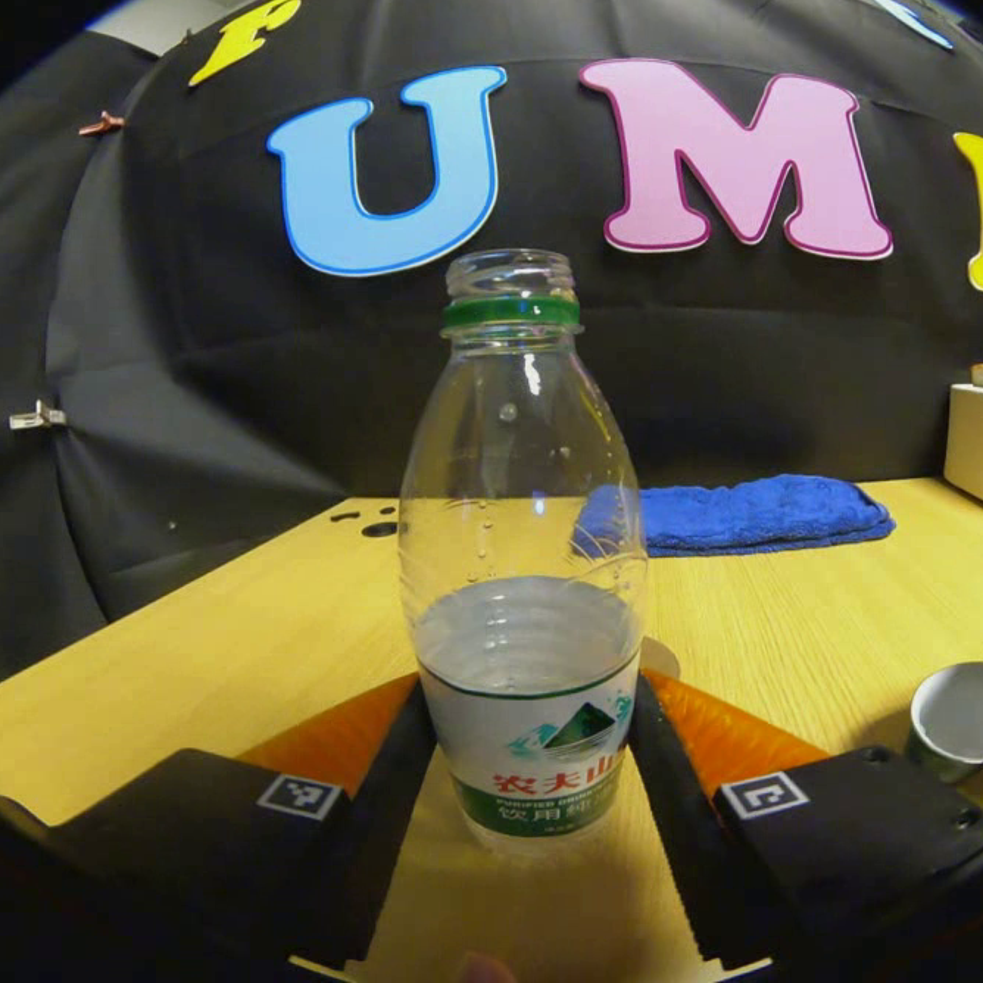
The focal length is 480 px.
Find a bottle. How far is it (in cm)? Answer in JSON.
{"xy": [515, 517], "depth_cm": 9.0}
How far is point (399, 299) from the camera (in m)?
0.509
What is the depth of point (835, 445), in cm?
55.0
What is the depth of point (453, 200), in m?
0.443
